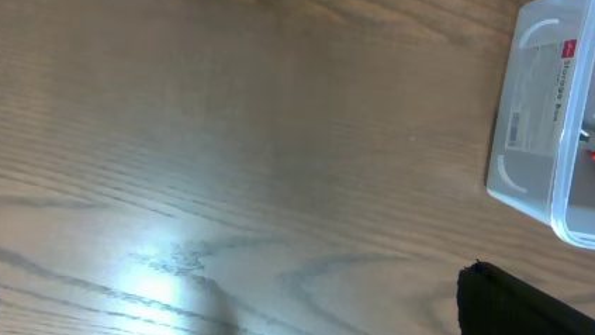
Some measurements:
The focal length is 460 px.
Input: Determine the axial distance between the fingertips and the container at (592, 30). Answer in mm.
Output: approximately 215 mm
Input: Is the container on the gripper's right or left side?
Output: right
